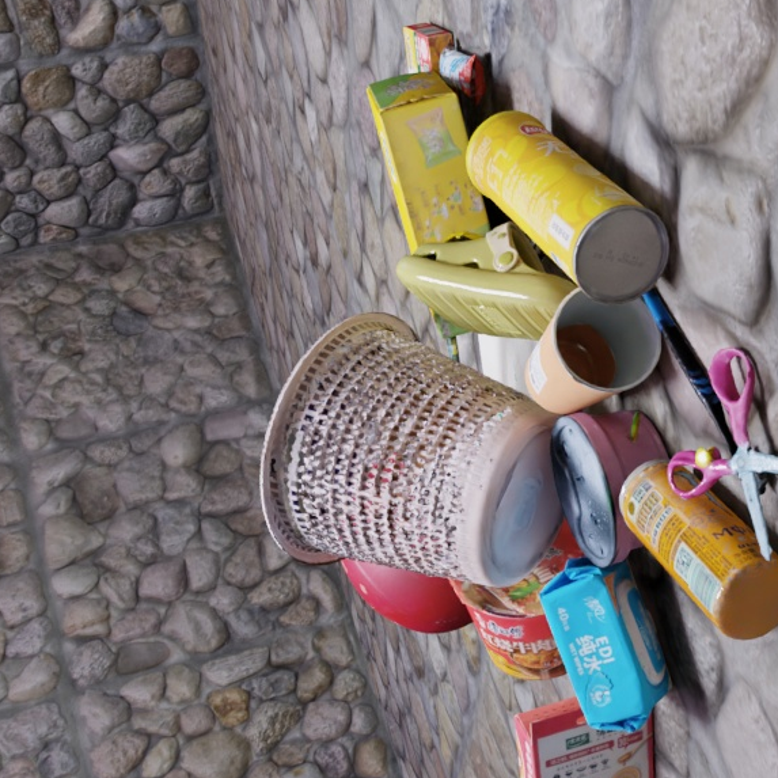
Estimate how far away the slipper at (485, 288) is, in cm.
100.9
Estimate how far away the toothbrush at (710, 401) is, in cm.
80.6
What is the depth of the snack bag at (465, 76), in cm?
111.2
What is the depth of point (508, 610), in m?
1.060
